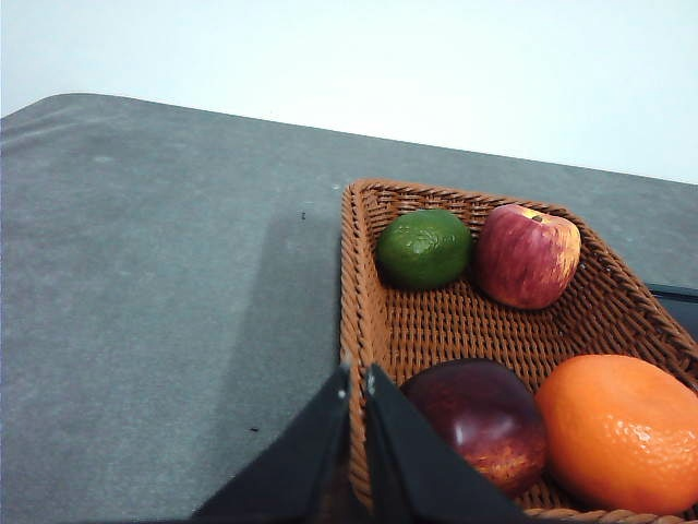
the basket @ 365,317 to pixel 190,152 straight line:
40.7 cm
camera range to the basket @ 365,317:
24.7 cm
pixel 190,152 camera depth:
56.8 cm
point-to-point distance pixel 133,128–pixel 72,249:
28.6 cm
pixel 272,311 depth estimate:
34.4 cm
shallower of pixel 133,128 and pixel 60,484:
Pixel 60,484
pixel 508,342 camera range:
33.9 cm
pixel 7,481 range from camera:
21.4 cm
